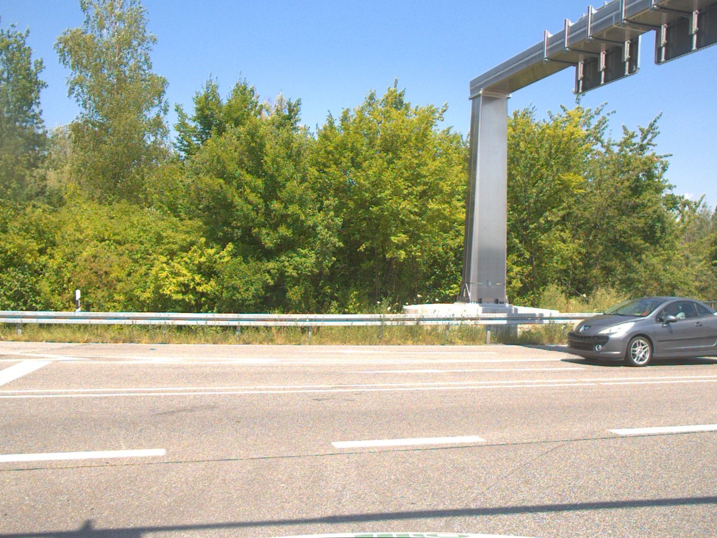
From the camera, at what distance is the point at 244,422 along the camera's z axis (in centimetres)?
776

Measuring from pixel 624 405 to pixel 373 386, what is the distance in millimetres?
3511

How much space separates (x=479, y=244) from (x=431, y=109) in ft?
16.8

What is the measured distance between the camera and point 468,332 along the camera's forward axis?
21.1m

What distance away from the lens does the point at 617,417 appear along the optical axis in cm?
823

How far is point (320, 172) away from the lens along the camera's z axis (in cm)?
2282

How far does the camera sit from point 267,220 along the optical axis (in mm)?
22170

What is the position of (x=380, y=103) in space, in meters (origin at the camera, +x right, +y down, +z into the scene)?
(0.74, -5.31, 24.42)

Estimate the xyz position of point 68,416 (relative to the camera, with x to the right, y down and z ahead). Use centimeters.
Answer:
(-316, 154, 798)

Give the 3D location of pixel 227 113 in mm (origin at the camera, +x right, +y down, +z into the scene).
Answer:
(-4755, -5385, 26308)

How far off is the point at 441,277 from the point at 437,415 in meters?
22.4

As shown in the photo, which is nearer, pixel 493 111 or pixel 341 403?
pixel 341 403

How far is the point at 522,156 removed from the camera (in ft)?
95.5

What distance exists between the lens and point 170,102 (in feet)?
106

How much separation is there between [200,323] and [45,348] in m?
4.01

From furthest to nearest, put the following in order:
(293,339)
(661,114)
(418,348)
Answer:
(661,114)
(293,339)
(418,348)

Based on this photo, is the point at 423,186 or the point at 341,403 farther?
the point at 423,186

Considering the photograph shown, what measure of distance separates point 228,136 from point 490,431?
695 inches

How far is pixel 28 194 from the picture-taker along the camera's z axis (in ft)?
83.1

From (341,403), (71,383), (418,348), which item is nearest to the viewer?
(341,403)

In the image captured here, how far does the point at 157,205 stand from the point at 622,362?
18.8 m

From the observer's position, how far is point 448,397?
9556mm
